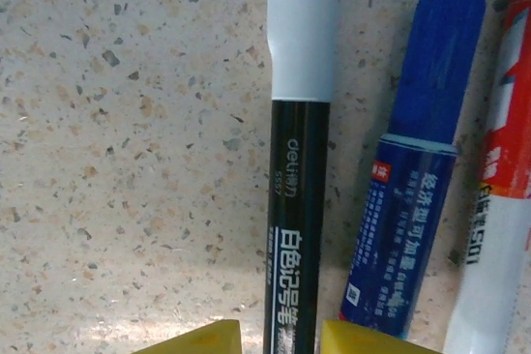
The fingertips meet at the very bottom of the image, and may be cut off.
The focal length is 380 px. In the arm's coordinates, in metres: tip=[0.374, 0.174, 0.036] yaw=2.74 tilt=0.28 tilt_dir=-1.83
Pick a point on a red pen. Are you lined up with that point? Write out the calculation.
Red pen: at (516, 147)
Where the gripper would land: (281, 322)
Gap right in the picture ≈ 0.057 m
Gap up in the picture ≈ 0.046 m
Picture right, in the arm's axes = (cos(yaw), sin(yaw)) = (cos(2.74), sin(2.74)) = (-0.920, 0.391)
Picture up, in the arm's axes = (-sin(yaw), cos(yaw)) = (-0.391, -0.920)
Move = gap right · picture right + gap up · picture up = 0.057 · (-0.920, 0.391) + 0.046 · (-0.391, -0.920) = (-0.070, -0.020) m
Target = tip + move = (0.374, 0.174) + (-0.070, -0.020) = (0.304, 0.154) m
Distance to move = √((-0.070)² + (-0.020)²) = 0.073 m
Lined up (within 0.02 m)? 0.073 ≥ 0.02, so no
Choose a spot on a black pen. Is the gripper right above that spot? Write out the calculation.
Black pen: at (293, 253)
Where the gripper would land: (281, 322)
Gap right in the picture ≈ 0.004 m
Gap up in the picture ≈ 0.019 m
Picture right, in the arm's axes = (cos(yaw), sin(yaw)) = (cos(2.74), sin(2.74)) = (-0.920, 0.391)
Picture up, in the arm's axes = (-sin(yaw), cos(yaw)) = (-0.391, -0.920)
Move = gap right · picture right + gap up · picture up = 0.004 · (-0.920, 0.391) + 0.019 · (-0.391, -0.920) = (-0.011, -0.016) m
Target = tip + move = (0.374, 0.174) + (-0.011, -0.016) = (0.363, 0.158) m
Distance to move = √((-0.011)² + (-0.016)²) = 0.019 m
Lined up (within 0.02 m)? 0.019 < 0.02, so yes
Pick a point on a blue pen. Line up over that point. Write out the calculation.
Blue pen: at (404, 224)
Where the gripper would land: (281, 322)
Gap right in the picture ≈ 0.030 m
Gap up in the picture ≈ 0.028 m
Picture right, in the arm's axes = (cos(yaw), sin(yaw)) = (cos(2.74), sin(2.74)) = (-0.920, 0.391)
Picture up, in the arm's axes = (-sin(yaw), cos(yaw)) = (-0.391, -0.920)
Move = gap right · picture right + gap up · picture up = 0.030 · (-0.920, 0.391) + 0.028 · (-0.391, -0.920) = (-0.039, -0.014) m
Target = tip + move = (0.374, 0.174) + (-0.039, -0.014) = (0.335, 0.160) m
Distance to move = √((-0.039)² + (-0.014)²) = 0.041 m
Lined up already (within 0.02 m)? 0.041 ≥ 0.02, so no
